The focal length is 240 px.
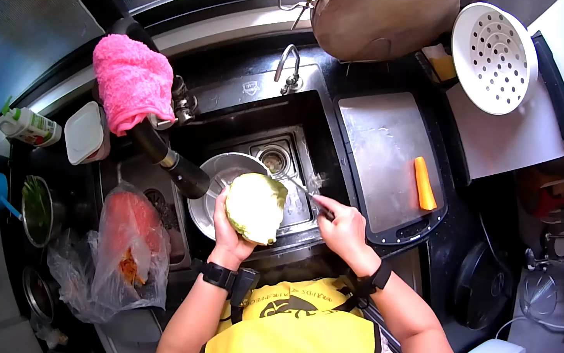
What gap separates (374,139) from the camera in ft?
1.744

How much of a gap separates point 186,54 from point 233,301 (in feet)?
1.816

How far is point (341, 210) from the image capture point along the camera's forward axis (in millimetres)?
391

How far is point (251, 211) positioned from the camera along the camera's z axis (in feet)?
1.311

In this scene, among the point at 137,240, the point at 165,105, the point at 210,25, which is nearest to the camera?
the point at 165,105

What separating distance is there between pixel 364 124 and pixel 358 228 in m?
0.268

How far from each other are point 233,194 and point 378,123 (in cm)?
38.2

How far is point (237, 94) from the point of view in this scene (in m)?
0.542

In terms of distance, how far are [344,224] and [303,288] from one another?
14.5 cm

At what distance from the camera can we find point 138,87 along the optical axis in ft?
0.581

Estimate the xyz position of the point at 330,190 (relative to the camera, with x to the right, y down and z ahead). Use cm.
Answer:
(14.4, 4.1, 70.2)

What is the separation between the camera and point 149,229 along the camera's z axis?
1.535ft

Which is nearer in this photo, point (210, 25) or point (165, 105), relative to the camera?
point (165, 105)

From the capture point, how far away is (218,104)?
21.22 inches

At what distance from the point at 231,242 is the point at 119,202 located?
0.320 meters

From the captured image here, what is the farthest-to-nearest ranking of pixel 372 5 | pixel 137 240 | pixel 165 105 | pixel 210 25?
pixel 210 25, pixel 137 240, pixel 372 5, pixel 165 105

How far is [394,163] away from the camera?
0.525 metres

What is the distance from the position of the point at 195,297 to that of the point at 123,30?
0.394 m

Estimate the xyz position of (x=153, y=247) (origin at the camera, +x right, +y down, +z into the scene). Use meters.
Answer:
(-0.296, 0.167, 0.475)

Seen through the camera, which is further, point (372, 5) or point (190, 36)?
point (190, 36)

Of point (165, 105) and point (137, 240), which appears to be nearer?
point (165, 105)

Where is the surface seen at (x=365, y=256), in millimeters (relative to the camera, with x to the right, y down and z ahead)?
(140, 133, 364)

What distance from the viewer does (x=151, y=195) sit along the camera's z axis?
0.611m
